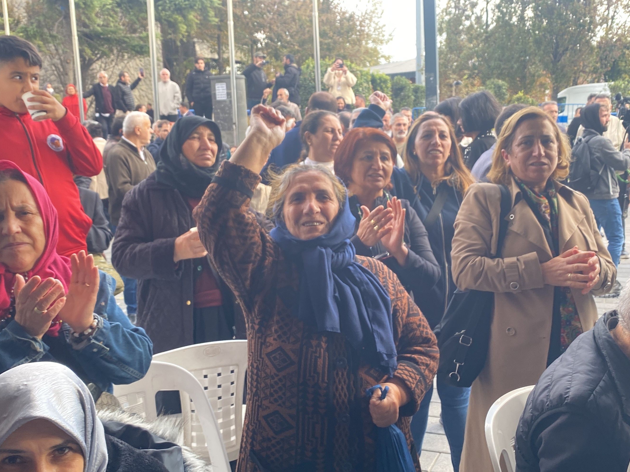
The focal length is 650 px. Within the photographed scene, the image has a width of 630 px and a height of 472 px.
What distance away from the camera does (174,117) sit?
15053 millimetres

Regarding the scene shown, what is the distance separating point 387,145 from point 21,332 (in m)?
2.10

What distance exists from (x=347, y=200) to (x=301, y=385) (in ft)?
2.28

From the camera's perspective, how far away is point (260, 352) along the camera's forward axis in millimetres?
2224

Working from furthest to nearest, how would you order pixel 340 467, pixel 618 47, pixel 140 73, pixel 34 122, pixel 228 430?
pixel 618 47, pixel 140 73, pixel 34 122, pixel 228 430, pixel 340 467

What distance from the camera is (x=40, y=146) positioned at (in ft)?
11.3

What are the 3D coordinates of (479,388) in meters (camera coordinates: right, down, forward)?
(0.76, 0.71, 2.98)

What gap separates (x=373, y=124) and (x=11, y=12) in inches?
963

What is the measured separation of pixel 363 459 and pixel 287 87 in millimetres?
13834

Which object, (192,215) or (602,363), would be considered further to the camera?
(192,215)

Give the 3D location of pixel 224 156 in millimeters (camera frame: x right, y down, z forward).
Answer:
(-698, -617, 4997)

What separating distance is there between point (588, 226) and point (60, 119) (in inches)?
105

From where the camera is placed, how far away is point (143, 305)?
10.8ft

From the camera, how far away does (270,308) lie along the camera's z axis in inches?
87.4

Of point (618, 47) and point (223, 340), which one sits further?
point (618, 47)

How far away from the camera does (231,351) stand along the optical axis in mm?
2852

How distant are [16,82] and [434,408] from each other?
3.22m

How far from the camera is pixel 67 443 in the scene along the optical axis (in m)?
1.64

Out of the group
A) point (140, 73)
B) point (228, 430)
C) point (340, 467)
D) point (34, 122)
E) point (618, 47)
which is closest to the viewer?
point (340, 467)

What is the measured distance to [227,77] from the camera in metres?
14.4

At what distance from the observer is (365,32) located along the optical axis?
4135 cm

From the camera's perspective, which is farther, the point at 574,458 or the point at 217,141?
the point at 217,141

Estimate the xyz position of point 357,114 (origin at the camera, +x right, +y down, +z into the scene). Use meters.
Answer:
(0.39, -1.11, 5.90)
